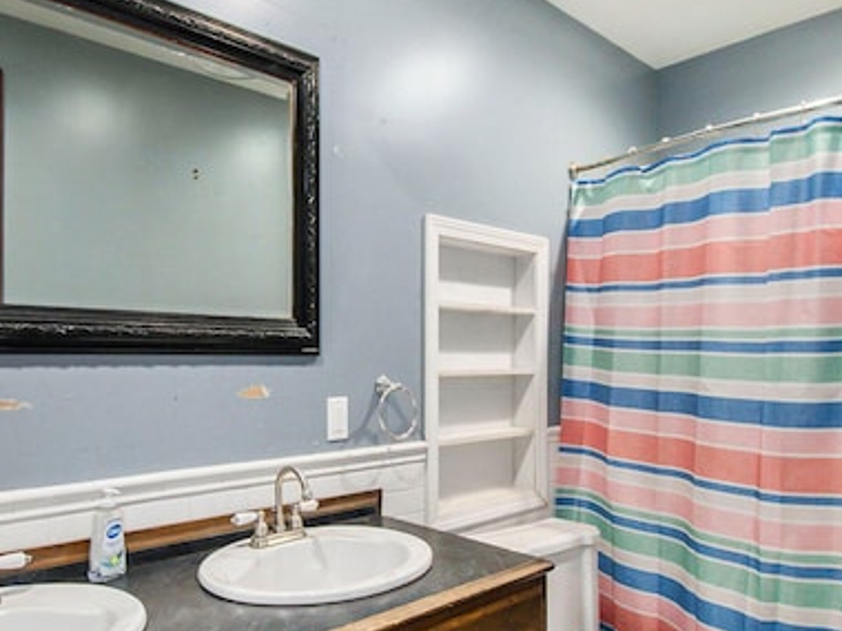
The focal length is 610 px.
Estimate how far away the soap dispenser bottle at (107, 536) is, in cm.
121.1
